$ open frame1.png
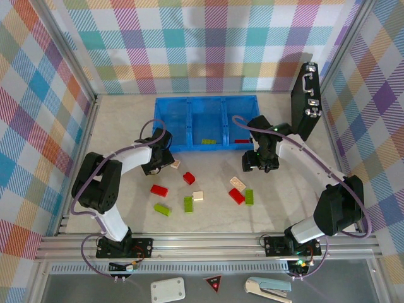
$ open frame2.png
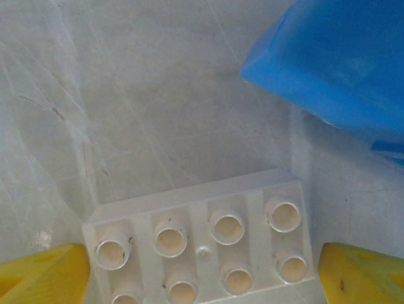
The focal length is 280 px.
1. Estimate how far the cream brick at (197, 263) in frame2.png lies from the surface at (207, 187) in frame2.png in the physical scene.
roughly 0.023 m
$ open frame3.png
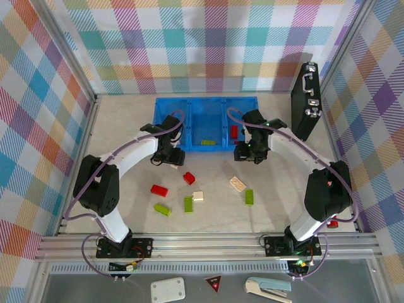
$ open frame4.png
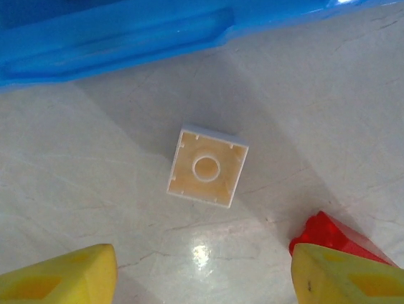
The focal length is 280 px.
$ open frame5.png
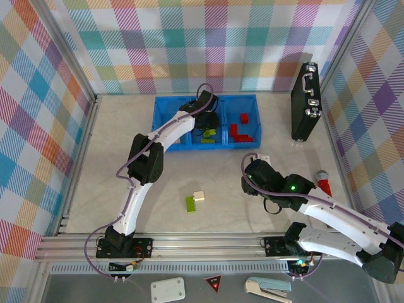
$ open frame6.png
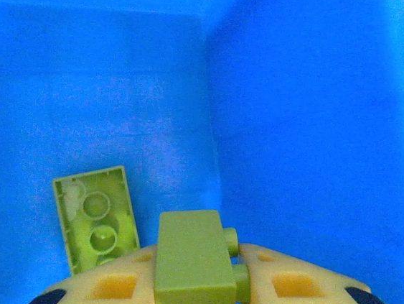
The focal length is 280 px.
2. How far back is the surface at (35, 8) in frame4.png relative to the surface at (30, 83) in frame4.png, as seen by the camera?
Estimated 0.033 m.
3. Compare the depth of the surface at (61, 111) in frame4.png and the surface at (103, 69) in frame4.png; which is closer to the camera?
Closer: the surface at (103, 69) in frame4.png
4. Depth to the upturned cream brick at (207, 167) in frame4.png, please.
Maybe 0.132 m.
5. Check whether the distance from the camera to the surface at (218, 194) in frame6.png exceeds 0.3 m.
No
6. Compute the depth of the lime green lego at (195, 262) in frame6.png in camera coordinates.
I'd estimate 0.071 m.
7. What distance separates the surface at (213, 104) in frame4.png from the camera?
Somewhere near 0.145 m.
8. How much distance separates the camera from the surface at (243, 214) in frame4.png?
It's 0.161 m away.
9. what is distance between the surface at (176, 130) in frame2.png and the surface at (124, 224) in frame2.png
I'd say 0.034 m.
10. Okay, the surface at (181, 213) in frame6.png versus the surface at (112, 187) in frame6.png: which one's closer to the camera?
The surface at (181, 213) in frame6.png is nearer.
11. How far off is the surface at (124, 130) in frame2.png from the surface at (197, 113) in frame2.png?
0.025 m
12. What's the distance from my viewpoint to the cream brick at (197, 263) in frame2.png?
Around 0.081 m.
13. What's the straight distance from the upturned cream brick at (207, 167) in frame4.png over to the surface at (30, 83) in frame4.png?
Best guess: 0.078 m.
